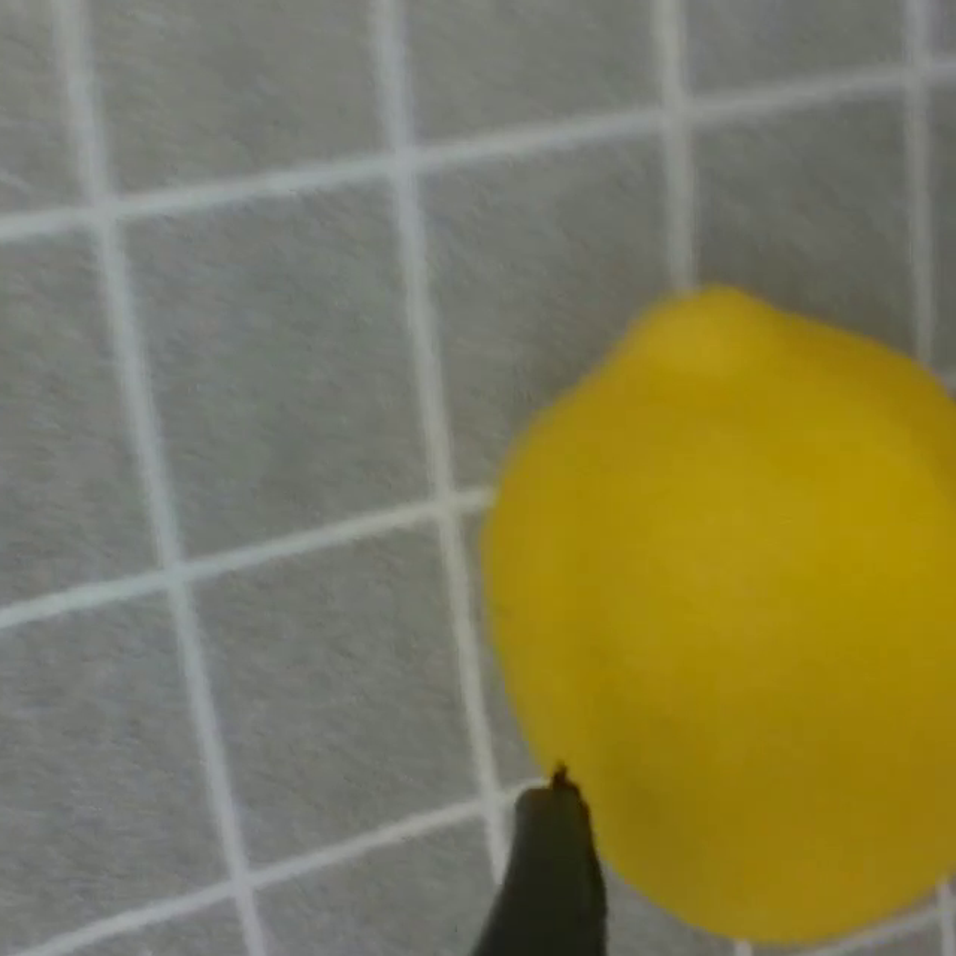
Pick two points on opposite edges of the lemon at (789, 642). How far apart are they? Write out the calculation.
Actual size: about 7.6 cm
Endpoints: (598, 368), (952, 875)
Size in the image = sqrt((952 - 598)^2 + (875 - 368)^2) = 618 px
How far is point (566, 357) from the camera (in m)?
0.196
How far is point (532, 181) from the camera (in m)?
0.189
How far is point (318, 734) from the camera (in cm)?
19.7
